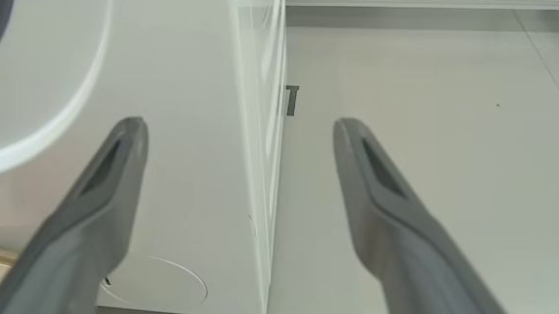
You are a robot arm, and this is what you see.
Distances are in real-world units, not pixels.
Going straight from the spot at x=58, y=151 to the spot at x=402, y=241 covers two hundred ninety-six millimetres.
A string stretched from the spot at x=101, y=62 to the spot at x=417, y=236 would measure two hundred thirty-two millimetres.
The camera is separated from the spot at x=402, y=241 by seventy-nine millimetres.
The distance from the camera to the spot at x=58, y=151 is three hundred nineteen millimetres.
Along the camera's viewing axis, the spot at x=417, y=236 is seventy-nine millimetres out.
From the look of it, the spot at x=233, y=149 is three hundred twelve millimetres from the camera.
Of the spot at x=310, y=80 and the spot at x=555, y=288, the one with the larger depth is the spot at x=310, y=80.
A string stretched from the spot at x=555, y=288 to the spot at x=310, y=80 would measure four hundred twenty-six millimetres.
